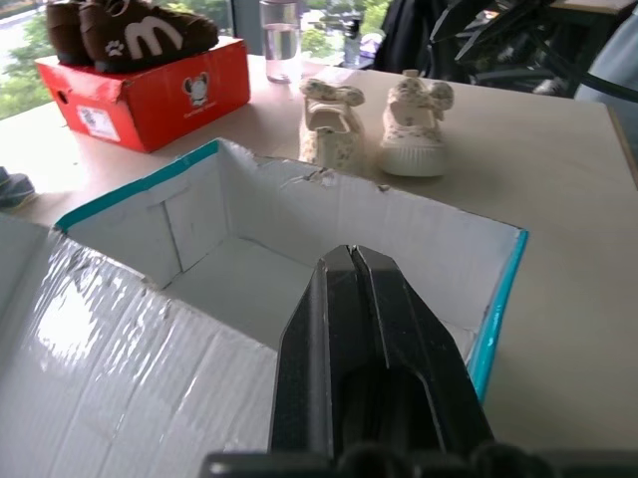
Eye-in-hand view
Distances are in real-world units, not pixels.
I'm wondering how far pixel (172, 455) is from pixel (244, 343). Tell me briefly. roughly 4.4cm
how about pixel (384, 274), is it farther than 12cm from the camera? no
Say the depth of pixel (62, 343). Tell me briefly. 16.6cm.
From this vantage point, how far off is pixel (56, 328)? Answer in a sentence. I'd say 17.0cm.
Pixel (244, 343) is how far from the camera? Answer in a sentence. That's 14.7cm.
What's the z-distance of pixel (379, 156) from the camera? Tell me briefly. 41.4cm.
